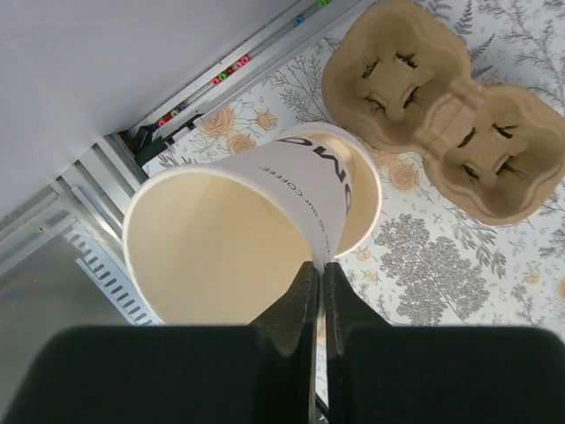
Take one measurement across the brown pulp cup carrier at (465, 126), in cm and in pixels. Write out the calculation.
Real size ≈ 21.2 cm
Edges: (343, 39), (553, 189)
Size in the image = √((553 - 343)² + (189 - 39)²) = 258 px
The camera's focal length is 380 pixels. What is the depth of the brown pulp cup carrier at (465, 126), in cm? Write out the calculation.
Distance from the camera = focal length × real size / size in the image = 380 × 21.2 / 258 = 31.2 cm
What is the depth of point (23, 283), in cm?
46.1
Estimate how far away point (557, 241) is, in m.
0.41
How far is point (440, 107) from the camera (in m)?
0.30
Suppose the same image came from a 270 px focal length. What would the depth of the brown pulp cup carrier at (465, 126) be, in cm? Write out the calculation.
Distance from the camera = focal length × real size / size in the image = 270 × 21.2 / 258 = 22.2 cm
